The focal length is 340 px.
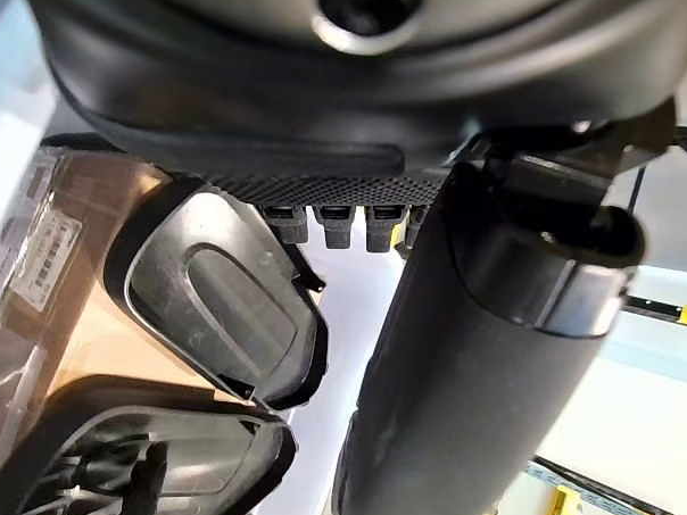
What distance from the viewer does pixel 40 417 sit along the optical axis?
228 mm

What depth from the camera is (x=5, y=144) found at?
13.2cm

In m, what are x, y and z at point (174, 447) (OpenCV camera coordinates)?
(-0.130, 0.148, 0.269)

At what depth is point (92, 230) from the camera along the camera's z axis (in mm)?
250

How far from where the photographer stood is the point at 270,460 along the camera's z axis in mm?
368

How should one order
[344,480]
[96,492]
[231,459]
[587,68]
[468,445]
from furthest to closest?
[231,459] → [96,492] → [344,480] → [468,445] → [587,68]

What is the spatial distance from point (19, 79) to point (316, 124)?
15.1 centimetres

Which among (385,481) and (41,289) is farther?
(41,289)

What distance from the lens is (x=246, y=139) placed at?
0.176ft

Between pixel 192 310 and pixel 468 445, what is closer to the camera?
pixel 468 445

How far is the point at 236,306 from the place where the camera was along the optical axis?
0.290 meters

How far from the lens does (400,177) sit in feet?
0.255

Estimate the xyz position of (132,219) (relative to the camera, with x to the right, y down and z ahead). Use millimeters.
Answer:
(-142, -25, 245)

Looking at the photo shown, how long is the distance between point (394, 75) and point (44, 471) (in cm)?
29.0

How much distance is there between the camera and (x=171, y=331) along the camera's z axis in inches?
10.31

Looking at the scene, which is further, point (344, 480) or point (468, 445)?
point (344, 480)

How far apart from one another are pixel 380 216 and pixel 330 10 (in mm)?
101

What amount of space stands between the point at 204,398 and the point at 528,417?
0.298 m

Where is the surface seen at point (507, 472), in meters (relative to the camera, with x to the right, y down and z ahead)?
(0.033, 0.044, 0.066)

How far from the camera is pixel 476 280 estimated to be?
0.051 metres

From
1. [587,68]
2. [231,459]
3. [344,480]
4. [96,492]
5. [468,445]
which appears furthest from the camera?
[231,459]

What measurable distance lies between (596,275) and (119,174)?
0.946 ft

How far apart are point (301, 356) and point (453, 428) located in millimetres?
332
